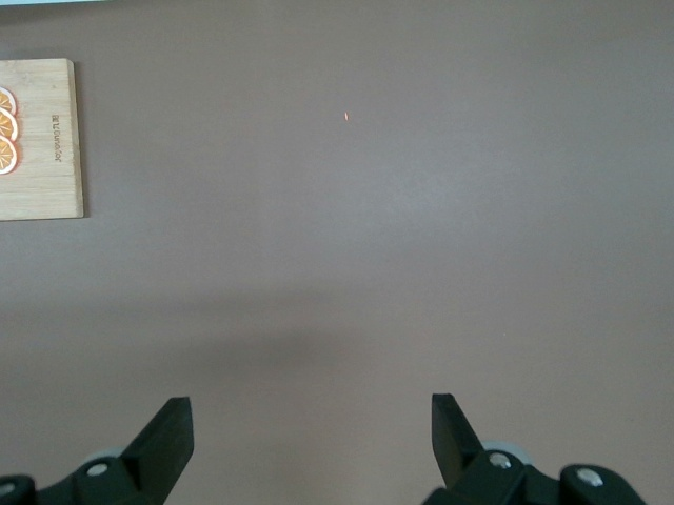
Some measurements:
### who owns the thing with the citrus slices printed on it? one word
Unknown

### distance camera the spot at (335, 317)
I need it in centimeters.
63.4cm

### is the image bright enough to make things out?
Yes, the lighting is soft but bright enough to see things clearly.

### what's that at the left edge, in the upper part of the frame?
It's a light wooden board, partly cut off by the frame.

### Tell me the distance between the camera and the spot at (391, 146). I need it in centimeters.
61.3cm

